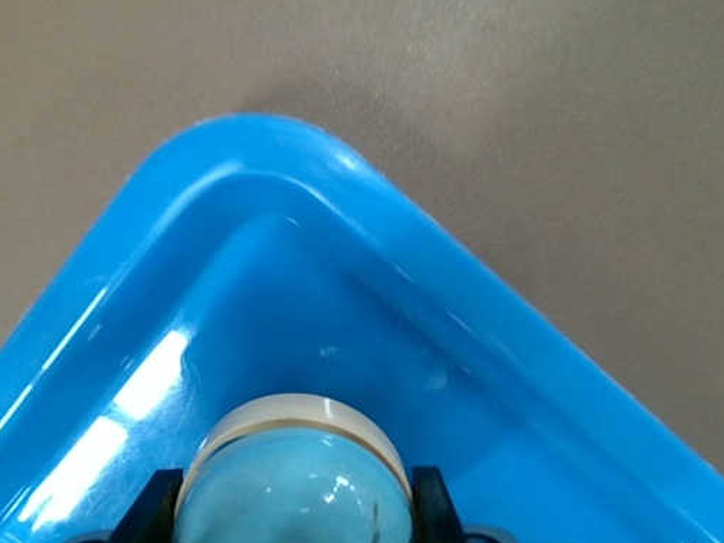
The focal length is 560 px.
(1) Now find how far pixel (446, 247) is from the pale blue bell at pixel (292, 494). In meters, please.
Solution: 0.065 m
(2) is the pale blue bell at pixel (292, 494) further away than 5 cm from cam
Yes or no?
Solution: Yes
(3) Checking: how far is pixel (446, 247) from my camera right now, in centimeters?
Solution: 13.2 cm
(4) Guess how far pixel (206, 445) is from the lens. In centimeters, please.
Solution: 13.5 cm
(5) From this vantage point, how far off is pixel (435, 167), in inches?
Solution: 6.3 in
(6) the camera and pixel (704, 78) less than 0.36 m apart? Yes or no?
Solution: Yes
